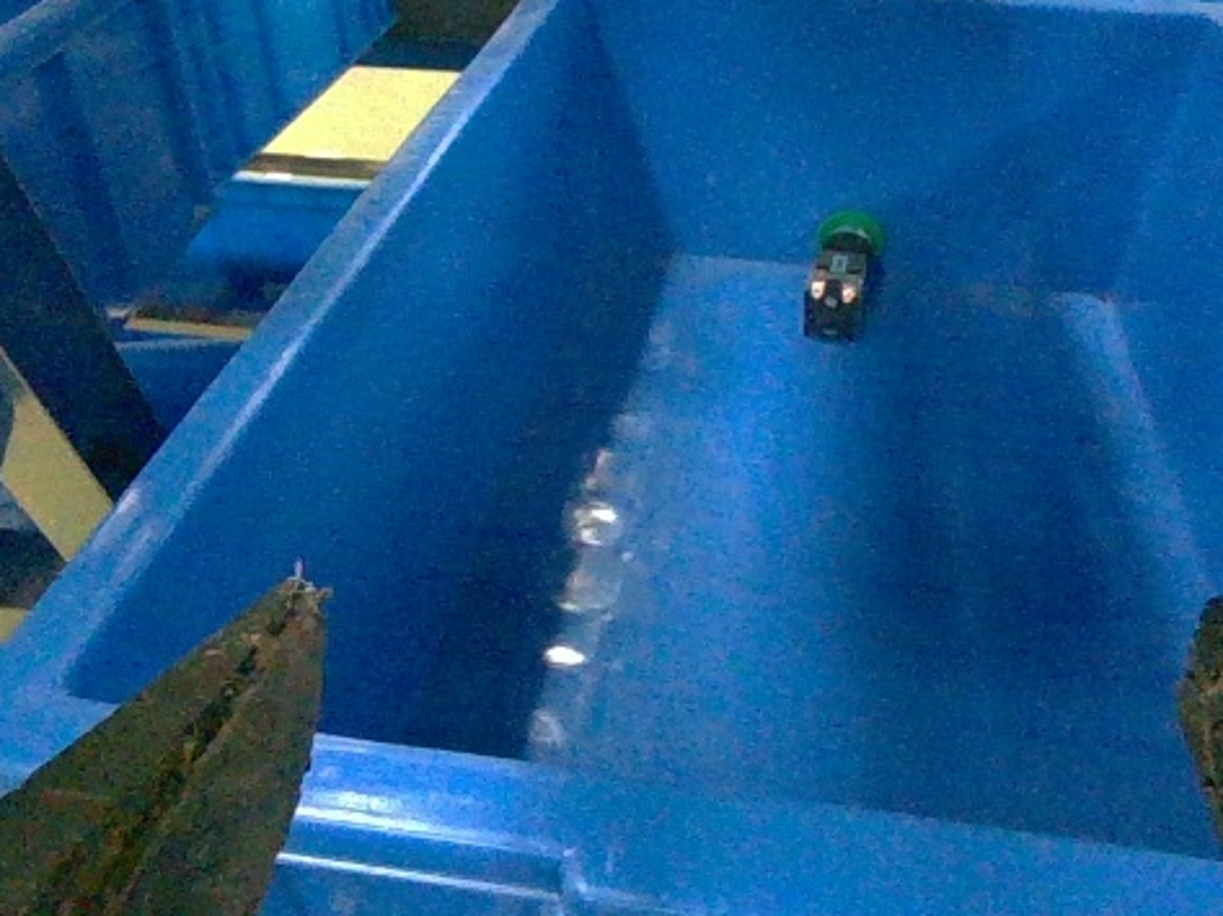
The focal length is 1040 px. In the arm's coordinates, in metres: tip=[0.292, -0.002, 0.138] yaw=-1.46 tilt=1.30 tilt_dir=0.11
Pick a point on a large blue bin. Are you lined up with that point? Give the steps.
Large blue bin: pixel (895, 883)
Going straight down, the gripper lands at: (716, 906)
Error right in the picture ~ 0.029 m
Error up in the picture ~ 0.004 m
Picture right, in the arm's axes = (cos(yaw), sin(yaw)) = (cos(-1.46), sin(-1.46)) = (0.111, -0.994)
Picture up, in the arm's axes = (-sin(yaw), cos(yaw)) = (0.994, 0.111)
Move = error right * picture right + error up * picture up = 0.029 * (0.111, -0.994) + 0.004 * (0.994, 0.111) = (0.007, -0.028) m
Goal = tip + move = (0.292, -0.002) + (0.007, -0.028) = (0.299, -0.030) m
Distance to move = sqrt(0.007**2 + (-0.028)**2) = 0.029 m
Lined up (within 0.02 m)? 0.029 >= 0.02, so no
